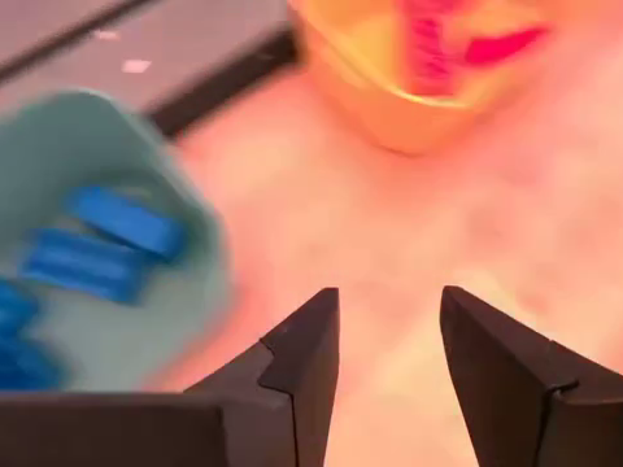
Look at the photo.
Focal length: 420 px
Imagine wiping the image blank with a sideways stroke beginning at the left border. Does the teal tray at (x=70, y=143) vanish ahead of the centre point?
Yes
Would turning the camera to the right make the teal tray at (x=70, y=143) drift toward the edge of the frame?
Yes
